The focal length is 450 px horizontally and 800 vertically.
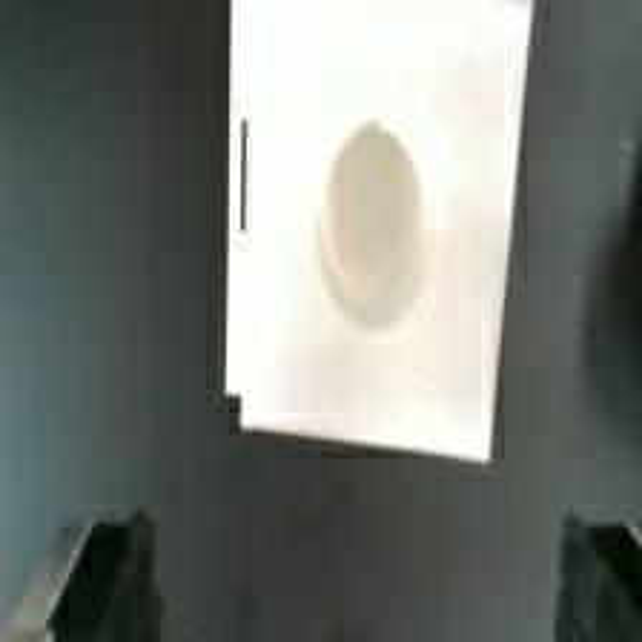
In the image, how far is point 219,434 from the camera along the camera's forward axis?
17.2 cm

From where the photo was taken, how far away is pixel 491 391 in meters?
0.168

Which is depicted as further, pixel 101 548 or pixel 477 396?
pixel 477 396

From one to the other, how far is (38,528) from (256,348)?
0.316 feet

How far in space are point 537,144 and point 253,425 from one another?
11.6 centimetres

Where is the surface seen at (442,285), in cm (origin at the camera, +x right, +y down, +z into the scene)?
(4.2, -0.6, 16.3)

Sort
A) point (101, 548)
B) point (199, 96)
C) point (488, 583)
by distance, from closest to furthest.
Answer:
1. point (101, 548)
2. point (199, 96)
3. point (488, 583)

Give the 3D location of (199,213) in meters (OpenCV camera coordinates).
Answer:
(-0.045, -0.021, 0.162)

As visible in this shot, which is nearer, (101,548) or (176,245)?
(101,548)

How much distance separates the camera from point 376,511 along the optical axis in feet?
0.575

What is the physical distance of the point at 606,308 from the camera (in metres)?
0.164

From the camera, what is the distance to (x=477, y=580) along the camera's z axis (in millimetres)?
178

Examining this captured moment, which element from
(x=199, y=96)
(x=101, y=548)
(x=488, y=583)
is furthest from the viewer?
(x=488, y=583)

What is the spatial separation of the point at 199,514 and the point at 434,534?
0.300 feet

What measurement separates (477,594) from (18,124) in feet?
0.643

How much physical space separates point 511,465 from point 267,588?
0.098m

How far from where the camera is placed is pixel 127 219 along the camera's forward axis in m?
0.163

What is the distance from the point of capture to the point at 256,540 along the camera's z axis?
177 mm

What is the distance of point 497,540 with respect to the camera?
0.176 metres

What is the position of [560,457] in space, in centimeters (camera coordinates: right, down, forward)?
(8.8, 3.0, 17.1)

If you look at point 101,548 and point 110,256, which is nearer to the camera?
point 101,548

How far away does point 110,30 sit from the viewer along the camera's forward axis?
0.509 feet

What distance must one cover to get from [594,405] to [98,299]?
18.4 centimetres
